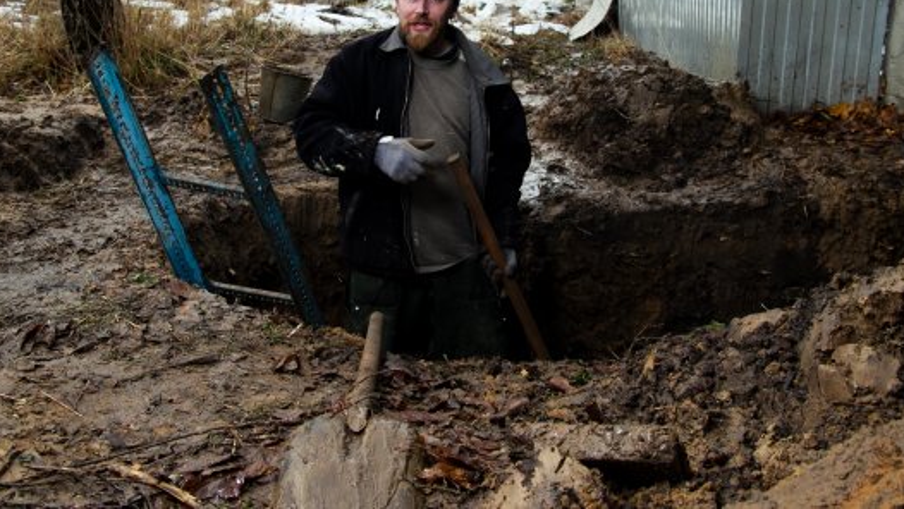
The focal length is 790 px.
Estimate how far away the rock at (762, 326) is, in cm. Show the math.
Opposite edges: (727, 333), (789, 316)
True span: about 23.9 cm
Span in the image = sqrt((789 - 727)^2 + (333 - 316)^2) = 64 px
Distance = focal length * true span / span in the image = 790 * 23.9 / 64 = 295.0 cm
